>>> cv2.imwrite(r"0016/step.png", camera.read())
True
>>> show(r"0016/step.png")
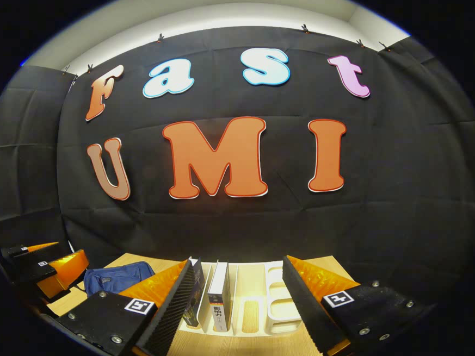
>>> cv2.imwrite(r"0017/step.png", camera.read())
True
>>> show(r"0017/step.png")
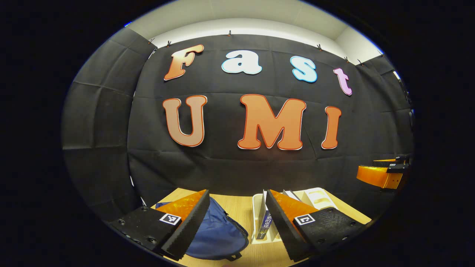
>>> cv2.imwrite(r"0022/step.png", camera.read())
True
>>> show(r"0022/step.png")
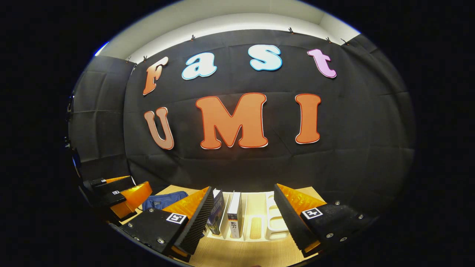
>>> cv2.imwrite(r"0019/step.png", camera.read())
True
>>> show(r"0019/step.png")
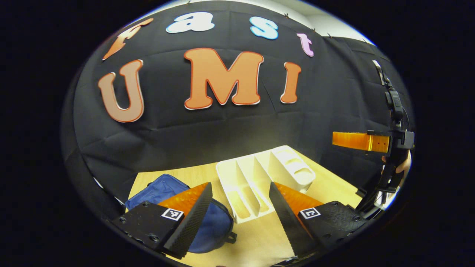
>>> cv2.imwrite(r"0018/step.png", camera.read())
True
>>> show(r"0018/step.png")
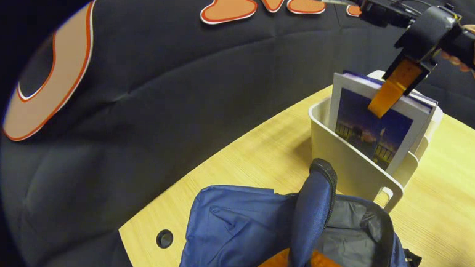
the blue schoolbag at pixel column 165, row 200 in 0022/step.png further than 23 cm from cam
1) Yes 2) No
1) Yes
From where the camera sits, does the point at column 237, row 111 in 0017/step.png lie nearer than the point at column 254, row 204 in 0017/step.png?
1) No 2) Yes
1) No
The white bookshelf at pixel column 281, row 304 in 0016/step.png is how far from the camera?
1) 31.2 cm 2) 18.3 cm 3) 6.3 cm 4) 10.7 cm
1) 31.2 cm
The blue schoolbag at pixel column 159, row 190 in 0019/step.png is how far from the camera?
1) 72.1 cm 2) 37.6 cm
2) 37.6 cm
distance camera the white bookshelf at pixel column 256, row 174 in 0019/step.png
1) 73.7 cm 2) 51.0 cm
2) 51.0 cm
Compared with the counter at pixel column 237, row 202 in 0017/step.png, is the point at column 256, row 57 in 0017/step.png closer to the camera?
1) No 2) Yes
2) Yes
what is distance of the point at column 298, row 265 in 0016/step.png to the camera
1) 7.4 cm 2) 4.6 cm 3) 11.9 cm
3) 11.9 cm
